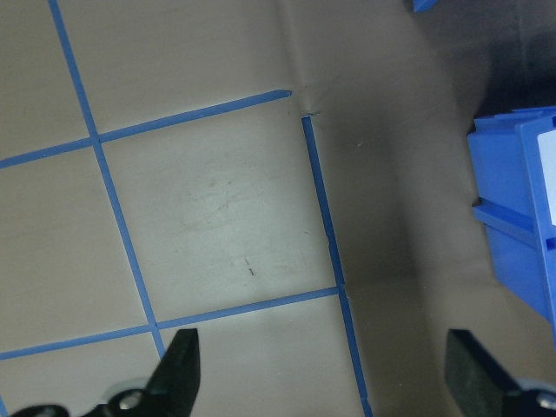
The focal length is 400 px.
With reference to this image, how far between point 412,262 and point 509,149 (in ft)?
0.564

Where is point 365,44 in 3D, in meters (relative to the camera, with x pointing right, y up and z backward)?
(0.089, 0.175, -0.429)

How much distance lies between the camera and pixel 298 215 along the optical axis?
47.0 centimetres

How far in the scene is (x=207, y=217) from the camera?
18.75 inches

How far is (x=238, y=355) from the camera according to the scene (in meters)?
0.510

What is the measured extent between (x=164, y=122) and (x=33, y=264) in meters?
0.247

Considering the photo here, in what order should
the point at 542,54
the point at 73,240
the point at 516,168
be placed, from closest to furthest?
the point at 516,168, the point at 542,54, the point at 73,240

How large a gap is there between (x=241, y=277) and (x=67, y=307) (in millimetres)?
227

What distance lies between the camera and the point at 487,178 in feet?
1.382

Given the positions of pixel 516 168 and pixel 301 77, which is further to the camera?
pixel 301 77

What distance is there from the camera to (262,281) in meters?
0.489

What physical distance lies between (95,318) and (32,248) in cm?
11.6

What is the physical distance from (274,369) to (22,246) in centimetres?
35.0

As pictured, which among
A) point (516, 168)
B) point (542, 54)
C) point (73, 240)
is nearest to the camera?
point (516, 168)

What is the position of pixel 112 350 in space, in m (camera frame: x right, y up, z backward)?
(-0.218, -0.183, -0.518)

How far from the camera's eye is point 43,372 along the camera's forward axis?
52.9cm

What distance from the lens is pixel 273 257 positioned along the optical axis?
0.482 meters

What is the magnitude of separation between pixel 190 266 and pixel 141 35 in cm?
26.8

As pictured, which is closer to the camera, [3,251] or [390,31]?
[390,31]

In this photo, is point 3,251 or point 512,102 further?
point 3,251

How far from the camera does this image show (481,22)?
0.419m

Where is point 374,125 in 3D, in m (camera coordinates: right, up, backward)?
(0.103, 0.092, -0.445)

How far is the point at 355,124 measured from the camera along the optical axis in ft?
1.464
